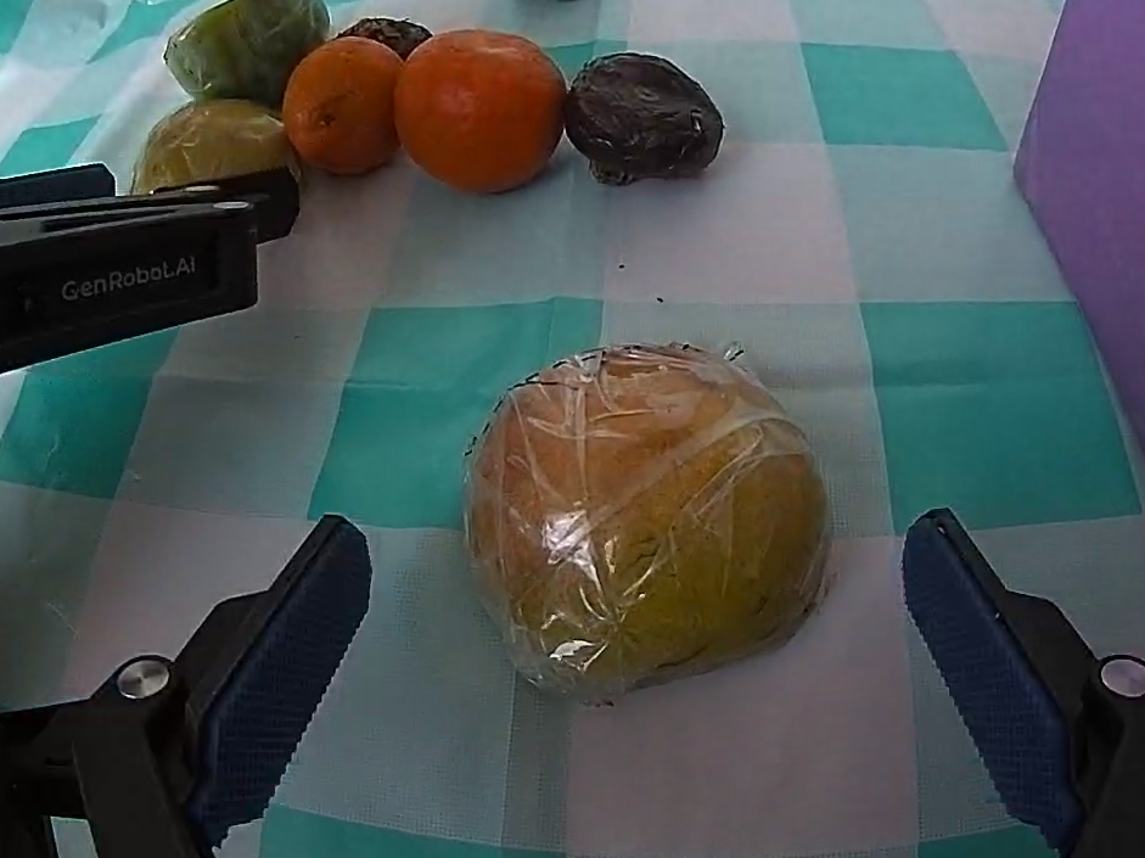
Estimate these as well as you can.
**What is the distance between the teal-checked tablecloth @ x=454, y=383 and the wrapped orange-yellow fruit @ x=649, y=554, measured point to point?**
71 mm

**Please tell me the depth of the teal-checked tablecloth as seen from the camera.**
156 mm

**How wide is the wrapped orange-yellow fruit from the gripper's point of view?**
57 mm

